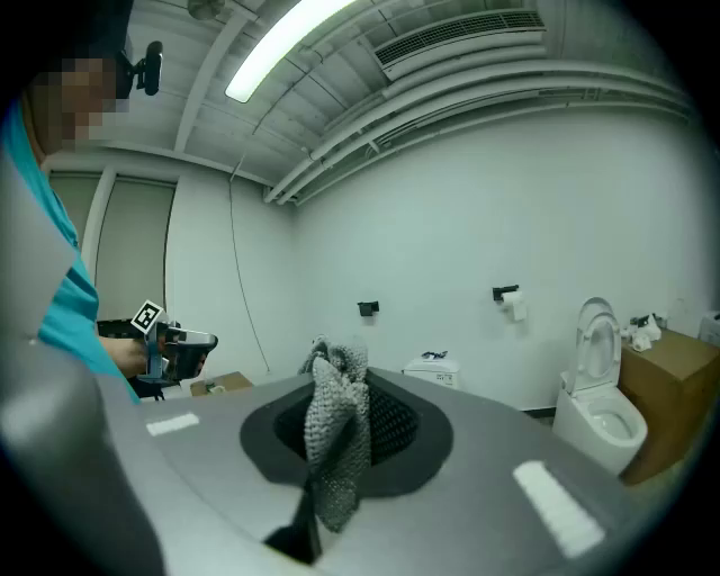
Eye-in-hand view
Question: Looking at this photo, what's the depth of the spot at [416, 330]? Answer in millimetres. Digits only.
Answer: 1383

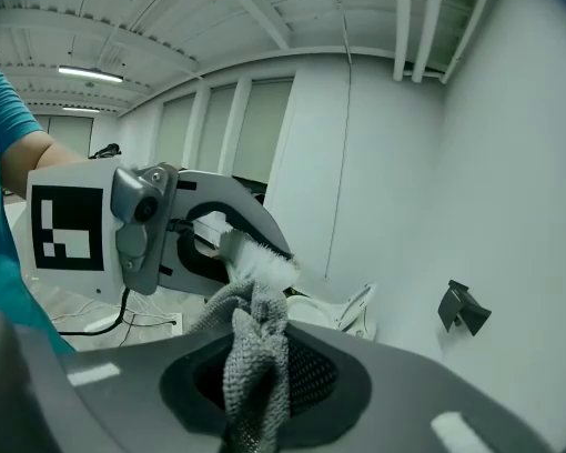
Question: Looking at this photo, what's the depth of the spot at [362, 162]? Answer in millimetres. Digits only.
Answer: 1422

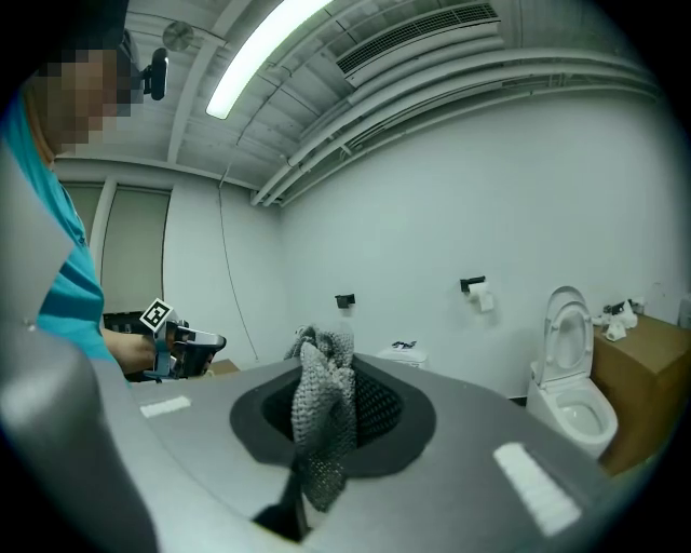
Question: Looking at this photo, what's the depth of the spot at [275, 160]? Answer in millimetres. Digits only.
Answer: 1782

